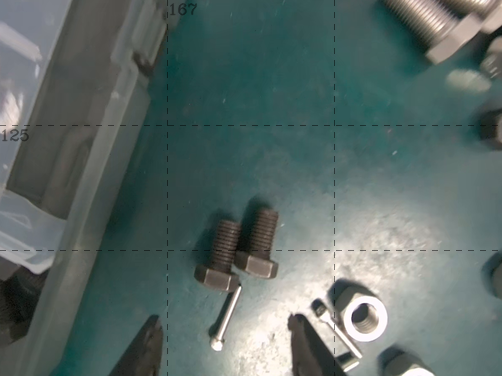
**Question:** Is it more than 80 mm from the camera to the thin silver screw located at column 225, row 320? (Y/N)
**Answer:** Y

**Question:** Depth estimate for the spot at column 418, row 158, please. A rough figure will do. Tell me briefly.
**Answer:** It's 172 mm away.

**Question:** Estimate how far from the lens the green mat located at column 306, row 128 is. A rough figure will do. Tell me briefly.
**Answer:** Looks like 164 mm.

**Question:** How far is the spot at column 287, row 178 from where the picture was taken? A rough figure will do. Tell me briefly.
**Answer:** Its depth is about 165 mm.

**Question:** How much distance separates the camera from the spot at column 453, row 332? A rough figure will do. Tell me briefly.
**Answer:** 180 mm.

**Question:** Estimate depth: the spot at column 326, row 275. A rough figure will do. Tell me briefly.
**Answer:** Around 171 mm.

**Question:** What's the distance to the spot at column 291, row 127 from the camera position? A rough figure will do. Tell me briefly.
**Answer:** Roughly 164 mm from the viewpoint.

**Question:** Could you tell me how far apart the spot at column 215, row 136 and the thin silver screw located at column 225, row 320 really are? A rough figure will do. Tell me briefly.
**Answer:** It's about 99 mm.

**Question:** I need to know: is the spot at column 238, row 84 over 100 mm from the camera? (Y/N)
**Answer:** Y

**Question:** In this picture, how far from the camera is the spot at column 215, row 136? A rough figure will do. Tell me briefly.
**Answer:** The spot at column 215, row 136 sits about 160 mm away.

